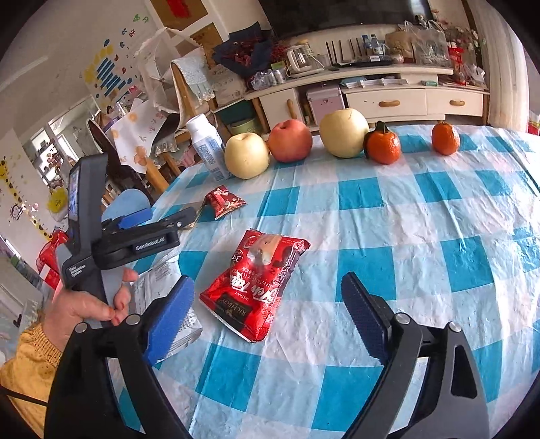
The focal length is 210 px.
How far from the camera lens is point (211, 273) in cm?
24.1

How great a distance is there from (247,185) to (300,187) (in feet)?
0.33

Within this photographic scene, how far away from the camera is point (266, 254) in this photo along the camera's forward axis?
0.651ft

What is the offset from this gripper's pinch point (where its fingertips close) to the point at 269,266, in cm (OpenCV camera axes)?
(0.1, 0.6, 6.1)

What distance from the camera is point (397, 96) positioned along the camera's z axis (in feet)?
3.00

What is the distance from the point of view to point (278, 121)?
1299 mm

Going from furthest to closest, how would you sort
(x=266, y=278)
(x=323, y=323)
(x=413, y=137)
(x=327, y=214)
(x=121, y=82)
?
(x=121, y=82)
(x=413, y=137)
(x=327, y=214)
(x=266, y=278)
(x=323, y=323)

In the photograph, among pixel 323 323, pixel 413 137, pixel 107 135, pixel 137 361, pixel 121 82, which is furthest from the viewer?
pixel 121 82

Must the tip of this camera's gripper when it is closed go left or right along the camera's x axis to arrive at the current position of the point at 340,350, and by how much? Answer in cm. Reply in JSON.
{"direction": "right", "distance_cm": 5.7}

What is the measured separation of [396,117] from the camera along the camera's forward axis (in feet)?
3.32

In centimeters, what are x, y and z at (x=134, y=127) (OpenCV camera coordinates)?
(-88.8, -62.4, 108.1)

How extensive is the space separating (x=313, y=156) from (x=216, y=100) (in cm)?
141.2

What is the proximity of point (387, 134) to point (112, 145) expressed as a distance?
1556mm

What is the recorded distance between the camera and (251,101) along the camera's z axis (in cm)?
127.7

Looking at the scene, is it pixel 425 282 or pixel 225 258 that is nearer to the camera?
pixel 425 282

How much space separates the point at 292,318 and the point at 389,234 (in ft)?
0.42

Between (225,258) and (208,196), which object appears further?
(208,196)

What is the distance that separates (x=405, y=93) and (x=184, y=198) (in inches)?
52.87

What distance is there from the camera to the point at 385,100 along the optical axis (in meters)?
0.96

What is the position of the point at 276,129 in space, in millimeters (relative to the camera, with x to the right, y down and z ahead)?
(16, -152, 323)

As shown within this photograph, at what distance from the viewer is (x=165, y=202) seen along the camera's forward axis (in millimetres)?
443

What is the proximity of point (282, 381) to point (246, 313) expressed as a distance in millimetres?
70

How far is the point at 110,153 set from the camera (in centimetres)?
109.5

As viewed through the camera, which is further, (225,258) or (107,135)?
(107,135)

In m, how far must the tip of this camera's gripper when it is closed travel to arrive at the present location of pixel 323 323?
0.07

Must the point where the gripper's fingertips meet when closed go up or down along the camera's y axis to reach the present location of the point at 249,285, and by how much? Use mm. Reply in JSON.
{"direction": "down", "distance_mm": 26}

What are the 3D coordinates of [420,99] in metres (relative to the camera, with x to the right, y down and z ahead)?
(0.965, -0.761, 0.859)
